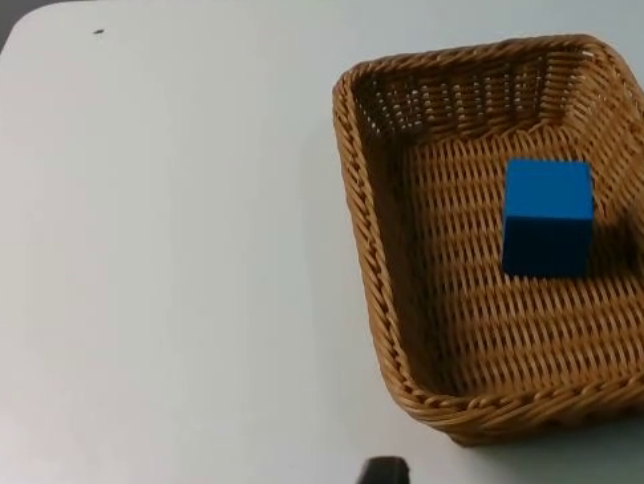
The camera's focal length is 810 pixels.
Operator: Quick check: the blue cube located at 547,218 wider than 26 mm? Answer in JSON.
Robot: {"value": true}
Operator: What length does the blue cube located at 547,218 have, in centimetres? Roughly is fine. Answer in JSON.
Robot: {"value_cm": 7}
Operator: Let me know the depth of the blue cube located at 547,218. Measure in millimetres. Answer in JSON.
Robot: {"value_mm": 464}
